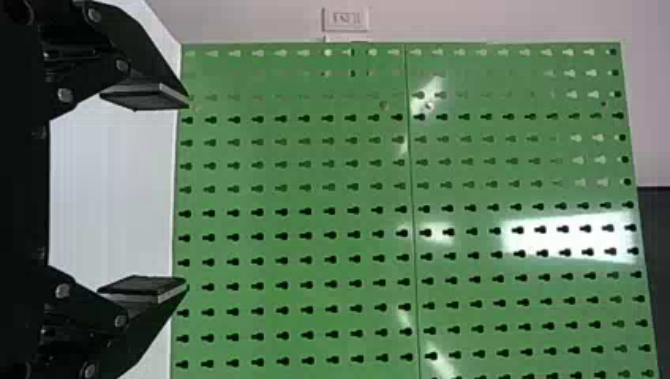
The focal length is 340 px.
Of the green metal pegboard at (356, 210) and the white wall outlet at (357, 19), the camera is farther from the white wall outlet.
